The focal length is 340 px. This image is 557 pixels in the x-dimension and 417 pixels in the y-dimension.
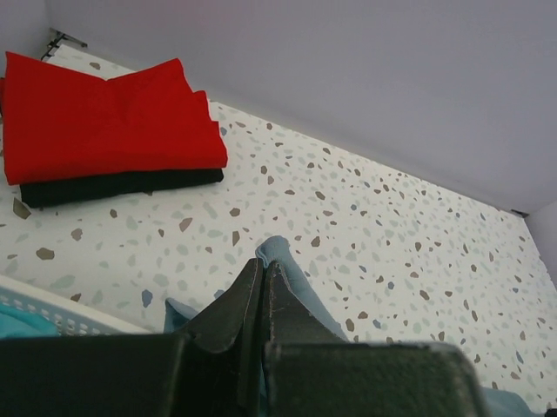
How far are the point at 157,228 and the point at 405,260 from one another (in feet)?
1.401

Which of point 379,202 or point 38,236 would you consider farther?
point 379,202

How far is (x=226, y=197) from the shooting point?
0.531 metres

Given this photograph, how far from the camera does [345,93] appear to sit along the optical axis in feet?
2.155

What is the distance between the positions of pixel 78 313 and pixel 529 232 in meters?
1.052

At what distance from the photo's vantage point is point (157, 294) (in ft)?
1.343

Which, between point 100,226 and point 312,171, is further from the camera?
point 312,171

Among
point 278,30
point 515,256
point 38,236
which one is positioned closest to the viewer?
point 38,236

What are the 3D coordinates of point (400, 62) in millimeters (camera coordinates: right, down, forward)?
(208, -265, 601)

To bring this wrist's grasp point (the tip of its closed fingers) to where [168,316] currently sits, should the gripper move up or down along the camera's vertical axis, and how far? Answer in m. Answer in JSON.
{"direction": "down", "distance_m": 0.100}

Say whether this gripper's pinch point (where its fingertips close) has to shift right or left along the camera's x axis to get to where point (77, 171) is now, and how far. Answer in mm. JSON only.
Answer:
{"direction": "left", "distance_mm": 234}

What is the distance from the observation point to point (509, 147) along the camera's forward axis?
742mm

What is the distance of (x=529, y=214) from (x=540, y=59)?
19.41 inches

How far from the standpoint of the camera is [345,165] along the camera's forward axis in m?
0.698

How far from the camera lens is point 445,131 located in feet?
2.354

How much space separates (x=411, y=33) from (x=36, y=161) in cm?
57.5

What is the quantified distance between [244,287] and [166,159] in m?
0.374

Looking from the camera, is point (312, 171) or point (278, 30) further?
point (312, 171)

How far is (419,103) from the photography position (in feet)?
2.189

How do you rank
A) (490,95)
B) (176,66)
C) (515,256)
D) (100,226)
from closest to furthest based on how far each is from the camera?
(100,226), (176,66), (490,95), (515,256)

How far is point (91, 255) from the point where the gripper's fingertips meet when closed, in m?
0.338

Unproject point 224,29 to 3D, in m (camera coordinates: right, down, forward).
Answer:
(-0.102, -0.308, 0.571)

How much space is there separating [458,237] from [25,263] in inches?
29.29

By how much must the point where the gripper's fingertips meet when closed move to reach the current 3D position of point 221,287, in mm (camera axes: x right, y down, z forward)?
(-74, 76, 299)

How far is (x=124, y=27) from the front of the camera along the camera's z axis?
1.888ft

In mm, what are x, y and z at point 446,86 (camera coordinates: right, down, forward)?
(305, -236, 633)

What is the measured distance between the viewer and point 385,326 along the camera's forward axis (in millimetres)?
518
